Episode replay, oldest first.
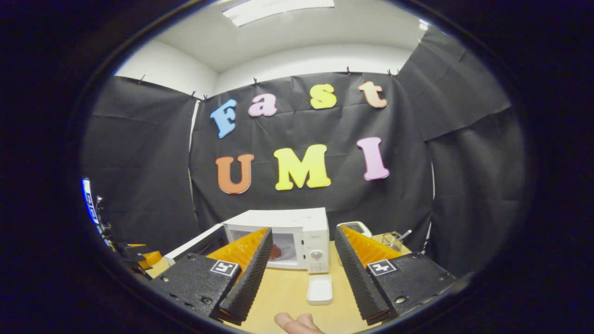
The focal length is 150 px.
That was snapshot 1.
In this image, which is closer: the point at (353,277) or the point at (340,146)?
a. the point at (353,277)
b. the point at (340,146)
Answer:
a
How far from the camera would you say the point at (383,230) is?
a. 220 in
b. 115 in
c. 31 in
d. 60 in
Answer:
c
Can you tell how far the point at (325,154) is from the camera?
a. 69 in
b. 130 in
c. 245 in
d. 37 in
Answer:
d
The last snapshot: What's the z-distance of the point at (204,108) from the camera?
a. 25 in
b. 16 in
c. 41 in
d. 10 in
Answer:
c
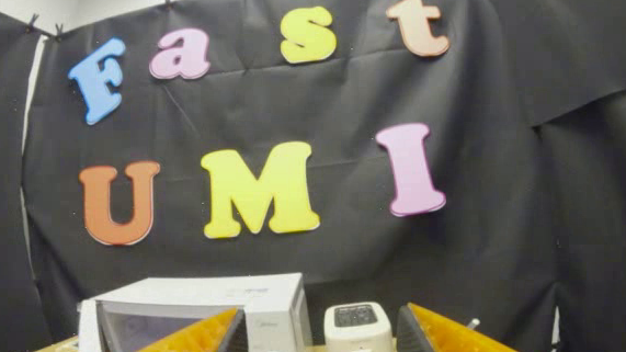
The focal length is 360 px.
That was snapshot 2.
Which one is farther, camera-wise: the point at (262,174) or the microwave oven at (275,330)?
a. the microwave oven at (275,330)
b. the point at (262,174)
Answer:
b
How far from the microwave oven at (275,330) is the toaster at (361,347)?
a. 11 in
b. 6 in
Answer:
b
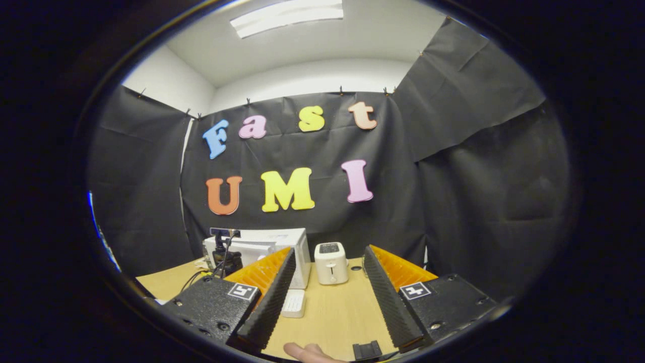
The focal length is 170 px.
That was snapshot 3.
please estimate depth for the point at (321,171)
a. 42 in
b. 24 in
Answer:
a
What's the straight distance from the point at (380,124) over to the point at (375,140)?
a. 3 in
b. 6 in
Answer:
b
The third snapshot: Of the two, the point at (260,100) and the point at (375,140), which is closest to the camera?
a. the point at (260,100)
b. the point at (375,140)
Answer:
b
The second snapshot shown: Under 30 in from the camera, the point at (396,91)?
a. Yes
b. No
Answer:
b
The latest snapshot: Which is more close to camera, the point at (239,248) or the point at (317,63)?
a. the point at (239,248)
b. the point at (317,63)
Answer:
a
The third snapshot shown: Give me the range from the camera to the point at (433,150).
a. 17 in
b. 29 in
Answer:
b
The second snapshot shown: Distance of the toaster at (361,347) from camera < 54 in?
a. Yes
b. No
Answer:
a
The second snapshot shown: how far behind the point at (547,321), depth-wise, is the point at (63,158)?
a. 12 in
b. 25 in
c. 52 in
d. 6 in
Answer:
d
